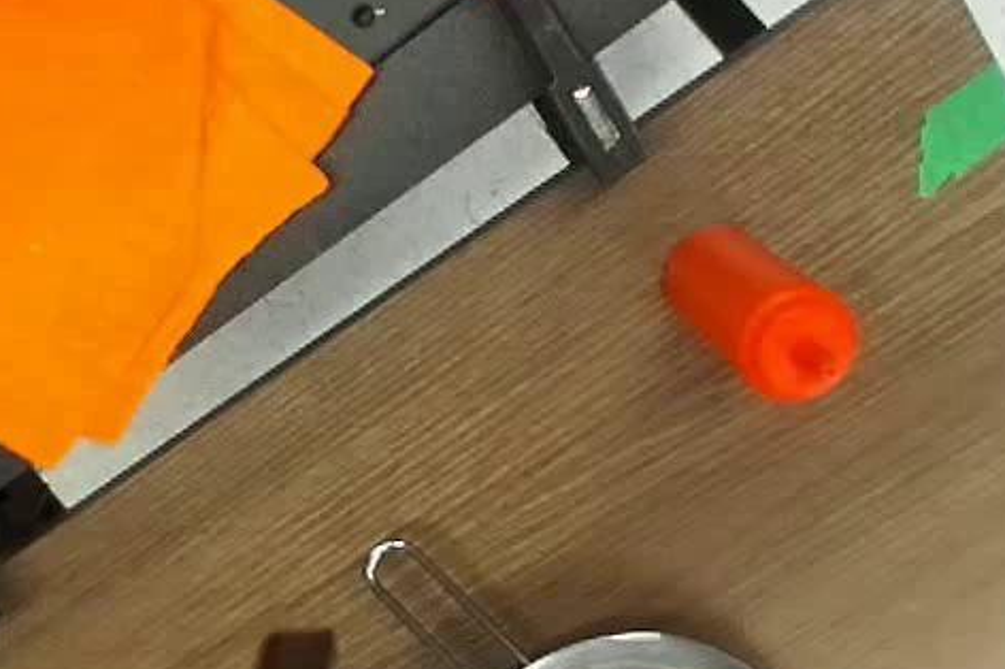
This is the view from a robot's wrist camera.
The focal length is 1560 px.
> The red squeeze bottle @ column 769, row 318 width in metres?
0.032 m.
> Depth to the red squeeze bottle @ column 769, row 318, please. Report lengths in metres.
0.438 m.
